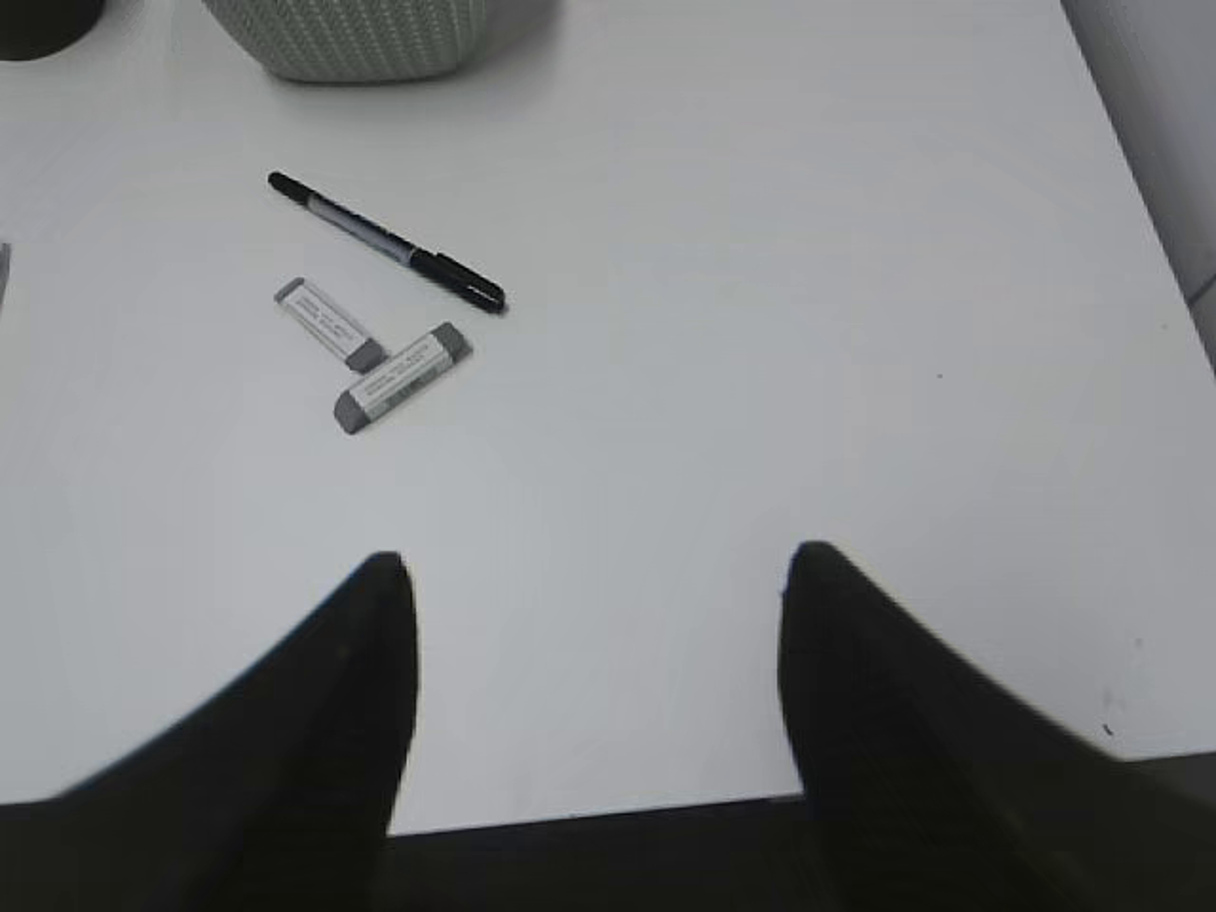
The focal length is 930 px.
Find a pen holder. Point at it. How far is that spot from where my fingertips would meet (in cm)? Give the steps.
Where the fingertips would meet: pixel (602, 617), depth ≈ 12.1 cm
Pen holder: pixel (306, 38), depth ≈ 44.7 cm
Ahead = object depth - fingertip depth = 44.7 - 12.1 = 32.6 cm
Right of the fingertips ≈ -14.4 cm
Down from the fingertips ≈ -20.7 cm
Straight-line distance = sqrt(ahead^2 + right^2 + down^2) = sqrt(32.6^2 + (-14.4)^2 + (-20.7)^2) = 41.2 cm
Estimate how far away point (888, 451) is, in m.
0.389
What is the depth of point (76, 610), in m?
0.382
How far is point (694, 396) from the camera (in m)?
0.404
